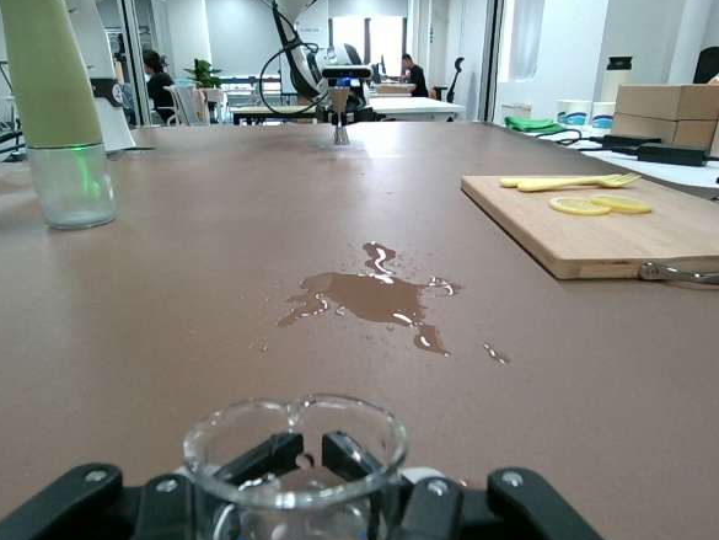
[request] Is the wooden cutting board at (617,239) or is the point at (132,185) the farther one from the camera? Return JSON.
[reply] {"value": "point at (132,185)"}
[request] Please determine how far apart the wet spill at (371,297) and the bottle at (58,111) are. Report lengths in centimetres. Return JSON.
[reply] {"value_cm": 36.5}
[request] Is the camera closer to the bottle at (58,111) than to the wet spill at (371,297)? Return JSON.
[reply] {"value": false}
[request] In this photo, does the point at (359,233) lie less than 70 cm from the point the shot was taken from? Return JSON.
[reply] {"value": true}
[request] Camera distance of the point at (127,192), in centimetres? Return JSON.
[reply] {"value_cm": 64.9}
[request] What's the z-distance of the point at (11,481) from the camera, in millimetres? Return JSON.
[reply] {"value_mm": 176}
